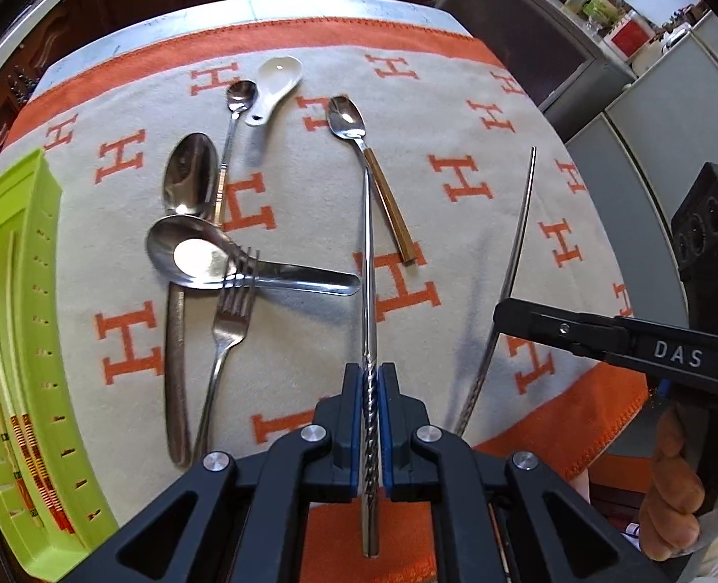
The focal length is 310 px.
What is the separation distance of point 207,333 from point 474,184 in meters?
0.226

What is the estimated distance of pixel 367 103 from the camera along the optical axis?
0.235m

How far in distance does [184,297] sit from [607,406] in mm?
360

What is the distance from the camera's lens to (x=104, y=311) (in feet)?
0.488

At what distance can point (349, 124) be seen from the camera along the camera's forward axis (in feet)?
0.711

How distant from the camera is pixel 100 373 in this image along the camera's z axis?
0.139 metres

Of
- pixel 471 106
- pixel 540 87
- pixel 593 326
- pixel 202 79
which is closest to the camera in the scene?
pixel 593 326

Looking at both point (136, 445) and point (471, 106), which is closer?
point (136, 445)

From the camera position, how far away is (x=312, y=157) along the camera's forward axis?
0.208 m

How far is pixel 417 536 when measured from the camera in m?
0.152

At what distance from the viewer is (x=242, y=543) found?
0.135 feet

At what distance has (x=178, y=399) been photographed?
14.8cm

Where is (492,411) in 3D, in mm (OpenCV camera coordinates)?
(91, 81, 187)

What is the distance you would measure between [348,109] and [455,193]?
4.28 inches

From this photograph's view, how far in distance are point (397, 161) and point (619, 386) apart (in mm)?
303

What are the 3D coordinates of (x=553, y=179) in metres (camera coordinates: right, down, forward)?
(0.205, -0.119, 0.267)

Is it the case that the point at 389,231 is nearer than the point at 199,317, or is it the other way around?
the point at 199,317

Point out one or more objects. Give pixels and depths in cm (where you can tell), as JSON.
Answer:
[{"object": "small teaspoon", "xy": [242, 96], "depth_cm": 20.2}, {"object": "lime-green slotted tray", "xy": [15, 336]}, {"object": "white ceramic spoon", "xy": [275, 84], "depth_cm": 21.1}, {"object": "ladle-like steel spoon", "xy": [198, 261], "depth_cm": 16.2}, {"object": "fork", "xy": [226, 321], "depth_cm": 16.6}, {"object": "wood-handled spoon", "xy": [365, 154], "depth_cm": 21.4}]
